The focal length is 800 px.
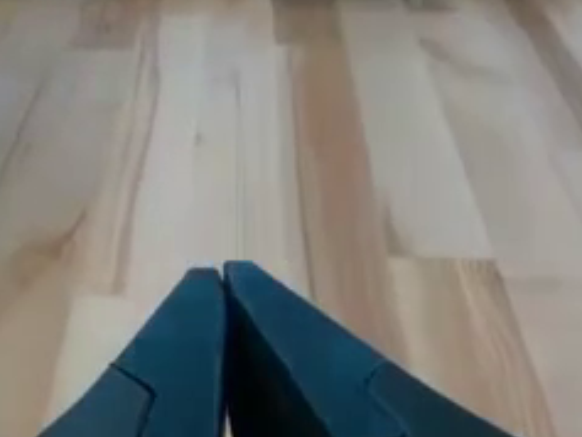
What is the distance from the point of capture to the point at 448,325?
327mm

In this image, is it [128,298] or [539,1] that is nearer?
[128,298]

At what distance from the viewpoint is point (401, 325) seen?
32.5cm

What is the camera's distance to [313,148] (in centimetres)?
41.3

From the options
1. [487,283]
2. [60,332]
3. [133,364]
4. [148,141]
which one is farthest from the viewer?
[148,141]

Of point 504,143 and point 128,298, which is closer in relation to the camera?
point 128,298

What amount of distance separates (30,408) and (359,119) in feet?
0.774

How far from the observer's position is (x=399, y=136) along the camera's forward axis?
1.393 ft

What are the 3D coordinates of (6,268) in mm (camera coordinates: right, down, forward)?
(-123, 22, 332)

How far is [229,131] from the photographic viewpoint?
42.1 centimetres

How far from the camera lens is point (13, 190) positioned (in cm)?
37.2

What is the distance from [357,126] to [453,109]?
55 mm

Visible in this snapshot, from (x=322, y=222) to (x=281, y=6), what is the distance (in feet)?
0.738

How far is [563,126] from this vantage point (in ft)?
1.441

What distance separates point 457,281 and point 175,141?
15.7 cm

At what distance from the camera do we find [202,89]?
451 mm

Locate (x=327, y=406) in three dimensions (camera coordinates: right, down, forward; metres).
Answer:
(0.003, 0.016, 0.069)

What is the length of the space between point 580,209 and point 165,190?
188mm

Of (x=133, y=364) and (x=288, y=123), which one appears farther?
(x=288, y=123)

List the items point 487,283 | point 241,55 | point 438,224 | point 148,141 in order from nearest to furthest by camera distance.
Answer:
point 487,283 → point 438,224 → point 148,141 → point 241,55

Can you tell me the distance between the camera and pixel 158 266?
34.0 cm

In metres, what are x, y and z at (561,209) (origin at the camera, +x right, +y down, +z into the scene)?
(0.118, -0.005, 0.385)

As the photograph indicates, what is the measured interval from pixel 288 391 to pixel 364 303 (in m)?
0.261
